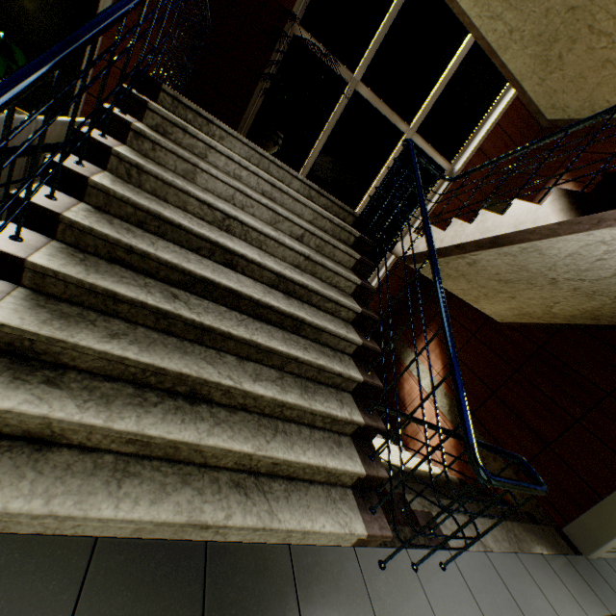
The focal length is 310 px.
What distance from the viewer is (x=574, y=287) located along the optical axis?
11.1 feet

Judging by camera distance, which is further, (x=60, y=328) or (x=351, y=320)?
(x=351, y=320)

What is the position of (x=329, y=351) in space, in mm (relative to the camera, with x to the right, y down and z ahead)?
(182, 368, 2588)

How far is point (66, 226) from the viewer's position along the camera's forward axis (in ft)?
5.79

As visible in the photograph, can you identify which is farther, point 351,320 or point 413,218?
point 413,218

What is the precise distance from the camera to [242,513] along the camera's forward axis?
1616 millimetres

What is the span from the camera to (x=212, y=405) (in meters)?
1.88

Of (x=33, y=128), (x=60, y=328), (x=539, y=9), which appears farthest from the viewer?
(x=539, y=9)

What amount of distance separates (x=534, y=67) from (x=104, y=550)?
752cm

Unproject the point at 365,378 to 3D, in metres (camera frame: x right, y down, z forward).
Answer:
(0.47, 0.58, 2.53)

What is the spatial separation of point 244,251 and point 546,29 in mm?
5305

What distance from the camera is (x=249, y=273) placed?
2471 millimetres

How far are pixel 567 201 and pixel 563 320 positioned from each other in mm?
2511

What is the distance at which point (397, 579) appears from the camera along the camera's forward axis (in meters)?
2.00

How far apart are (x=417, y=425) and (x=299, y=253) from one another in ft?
15.7

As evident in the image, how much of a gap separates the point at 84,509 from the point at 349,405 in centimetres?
169

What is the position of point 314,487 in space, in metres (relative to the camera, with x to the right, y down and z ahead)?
(0.04, 1.17, 2.01)

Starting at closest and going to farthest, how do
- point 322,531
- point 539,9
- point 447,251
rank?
point 322,531
point 447,251
point 539,9

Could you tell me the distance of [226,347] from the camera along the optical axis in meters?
2.07

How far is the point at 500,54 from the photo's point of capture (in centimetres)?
507

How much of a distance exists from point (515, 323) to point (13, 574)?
596 cm

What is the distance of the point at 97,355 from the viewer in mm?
1540

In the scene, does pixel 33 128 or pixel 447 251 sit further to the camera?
pixel 447 251
